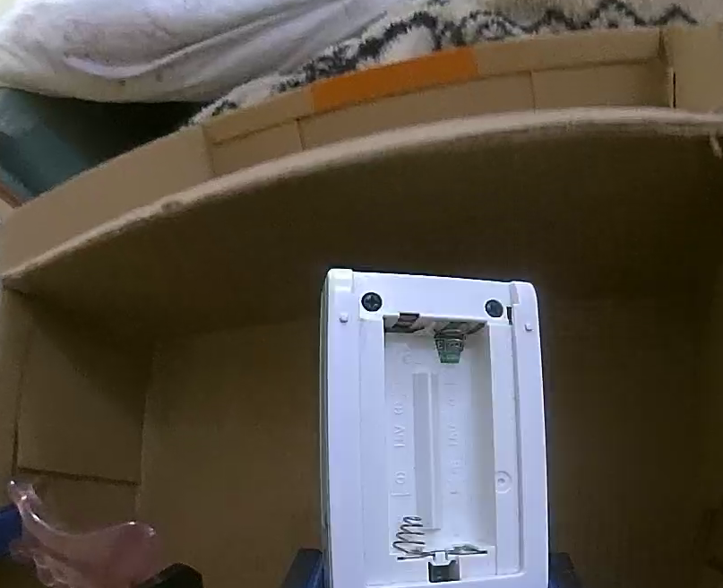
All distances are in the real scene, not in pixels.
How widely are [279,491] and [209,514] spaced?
44mm

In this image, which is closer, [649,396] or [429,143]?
[429,143]

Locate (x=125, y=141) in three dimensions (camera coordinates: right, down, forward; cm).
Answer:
(-27.9, -19.3, 59.9)

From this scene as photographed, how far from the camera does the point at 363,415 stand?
100 mm

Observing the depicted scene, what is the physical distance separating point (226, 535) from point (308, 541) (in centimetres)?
4.7

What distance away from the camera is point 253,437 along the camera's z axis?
243 mm

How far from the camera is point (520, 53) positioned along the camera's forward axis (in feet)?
0.879

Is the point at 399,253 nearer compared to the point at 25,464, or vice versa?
the point at 399,253

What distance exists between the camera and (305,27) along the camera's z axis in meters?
0.469

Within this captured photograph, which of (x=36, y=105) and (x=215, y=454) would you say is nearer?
(x=215, y=454)

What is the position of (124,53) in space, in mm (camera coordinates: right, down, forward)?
(-220, -233, 444)

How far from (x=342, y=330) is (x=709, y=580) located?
13.7 cm

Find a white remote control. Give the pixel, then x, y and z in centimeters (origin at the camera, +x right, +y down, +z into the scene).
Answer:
(433,523), at (1.3, 4.4, 9.9)

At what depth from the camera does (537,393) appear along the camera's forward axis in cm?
10.7

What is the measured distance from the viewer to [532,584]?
9.2 centimetres

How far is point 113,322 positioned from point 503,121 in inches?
8.45

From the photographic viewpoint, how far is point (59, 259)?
19.4cm

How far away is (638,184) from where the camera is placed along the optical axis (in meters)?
0.121
